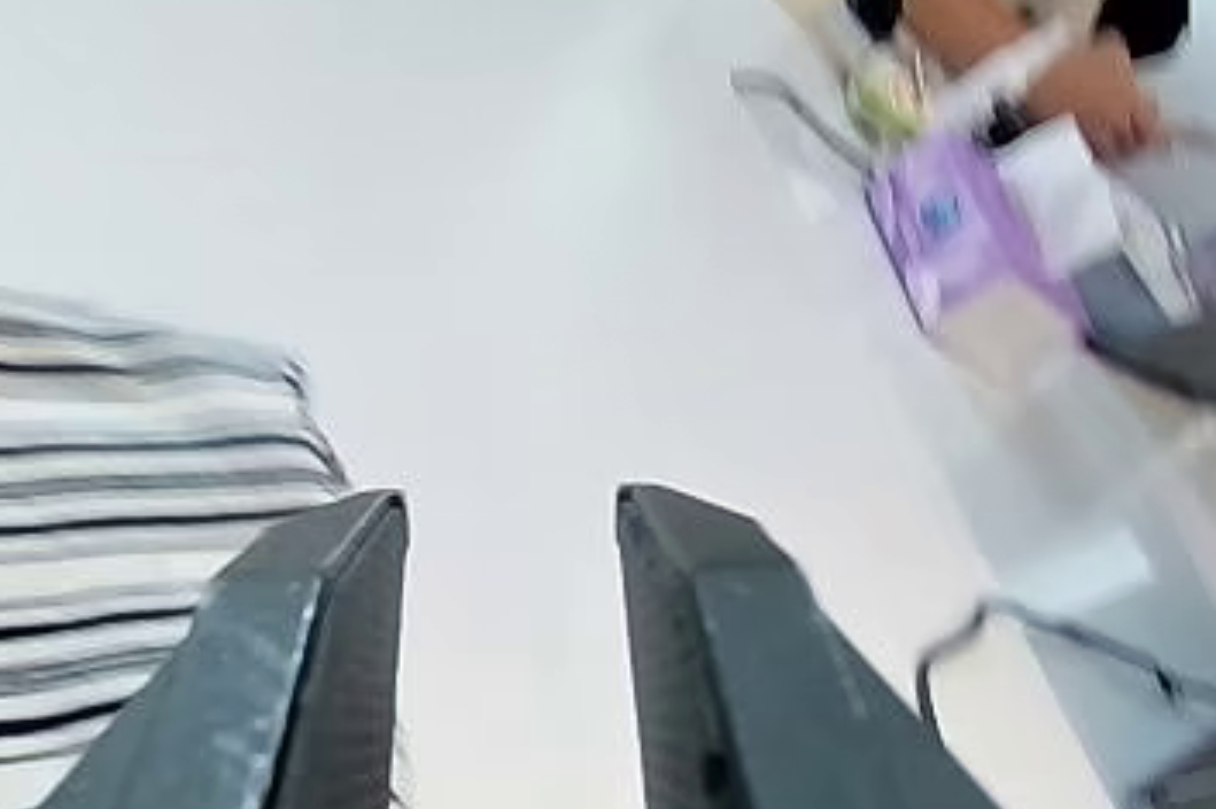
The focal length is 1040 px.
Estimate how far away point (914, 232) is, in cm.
65.5
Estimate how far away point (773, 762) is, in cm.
6.1
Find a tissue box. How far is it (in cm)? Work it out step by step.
Location: (986, 294)
Opposite edges: (904, 152), (1032, 369)
Span in the image = sqrt((1032 - 904)^2 + (369 - 152)^2) = 252 px
Real span: about 16.1 cm
Distance from the camera = focal length * real span / span in the image = 1040 * 16.1 / 252 = 66.4 cm
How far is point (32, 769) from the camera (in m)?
0.190
